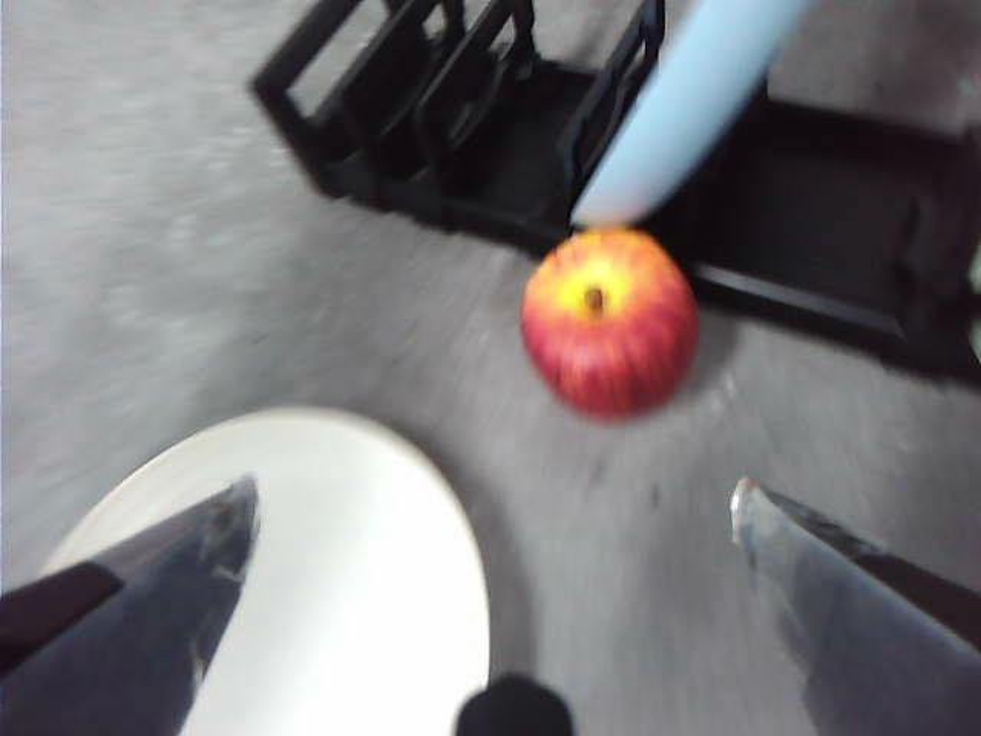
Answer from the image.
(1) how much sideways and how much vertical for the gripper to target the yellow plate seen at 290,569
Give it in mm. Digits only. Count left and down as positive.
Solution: (+91, +117)
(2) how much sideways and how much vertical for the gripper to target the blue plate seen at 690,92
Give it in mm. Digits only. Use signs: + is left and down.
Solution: (-52, -73)
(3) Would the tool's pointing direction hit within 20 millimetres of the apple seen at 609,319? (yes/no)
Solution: No
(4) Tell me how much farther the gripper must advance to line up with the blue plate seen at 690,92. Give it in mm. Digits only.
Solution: 89
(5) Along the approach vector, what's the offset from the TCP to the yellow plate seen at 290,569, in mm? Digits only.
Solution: 131
